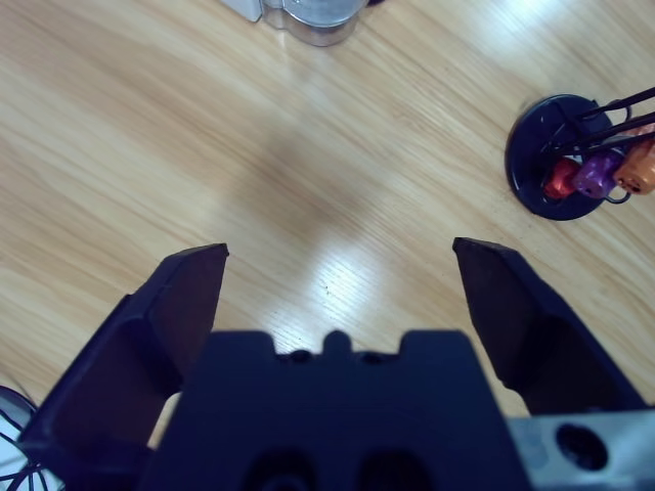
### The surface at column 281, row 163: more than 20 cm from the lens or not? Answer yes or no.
Yes

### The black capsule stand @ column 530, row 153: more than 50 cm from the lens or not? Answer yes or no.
No

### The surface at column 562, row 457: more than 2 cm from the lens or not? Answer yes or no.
Yes

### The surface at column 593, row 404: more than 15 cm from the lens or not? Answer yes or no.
No

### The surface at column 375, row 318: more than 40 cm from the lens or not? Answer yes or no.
No

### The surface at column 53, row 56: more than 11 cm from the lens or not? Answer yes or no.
Yes

